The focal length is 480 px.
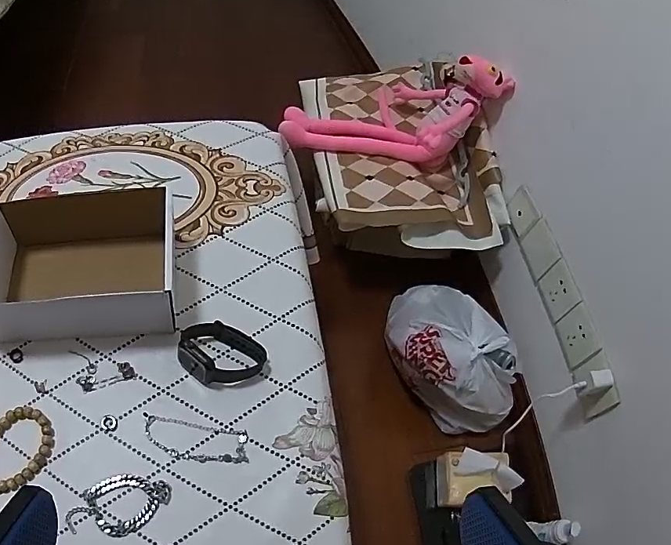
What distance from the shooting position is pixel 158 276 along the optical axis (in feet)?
1.459

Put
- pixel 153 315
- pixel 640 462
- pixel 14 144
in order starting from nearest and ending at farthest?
pixel 153 315
pixel 14 144
pixel 640 462

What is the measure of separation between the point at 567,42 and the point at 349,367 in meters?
0.738

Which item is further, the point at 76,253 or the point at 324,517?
the point at 76,253

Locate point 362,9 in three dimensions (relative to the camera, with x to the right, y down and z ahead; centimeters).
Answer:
(12.7, -93.0, 153.0)

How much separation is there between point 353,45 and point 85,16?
1.073m

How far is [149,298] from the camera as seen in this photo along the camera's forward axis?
14.27 inches

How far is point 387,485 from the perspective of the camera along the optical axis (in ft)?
2.638

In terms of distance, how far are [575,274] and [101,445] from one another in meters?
0.753

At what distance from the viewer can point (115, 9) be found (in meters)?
1.647

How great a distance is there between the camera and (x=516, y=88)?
0.863m

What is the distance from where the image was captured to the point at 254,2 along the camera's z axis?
1.816 m

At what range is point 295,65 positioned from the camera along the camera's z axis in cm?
153.7

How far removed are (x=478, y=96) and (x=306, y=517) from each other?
84.9cm

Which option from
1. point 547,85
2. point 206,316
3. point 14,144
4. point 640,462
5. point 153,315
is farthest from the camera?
point 547,85

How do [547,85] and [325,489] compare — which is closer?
[325,489]

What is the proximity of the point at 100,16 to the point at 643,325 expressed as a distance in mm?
2022

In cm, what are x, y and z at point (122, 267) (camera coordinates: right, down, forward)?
(-20.7, -1.0, 44.3)

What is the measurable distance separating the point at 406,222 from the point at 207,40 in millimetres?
1146

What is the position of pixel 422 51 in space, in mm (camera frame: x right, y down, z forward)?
(248, -598, 1197)

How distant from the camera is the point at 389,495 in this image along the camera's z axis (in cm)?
79.3

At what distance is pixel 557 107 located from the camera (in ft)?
2.500

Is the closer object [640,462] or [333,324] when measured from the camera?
[640,462]
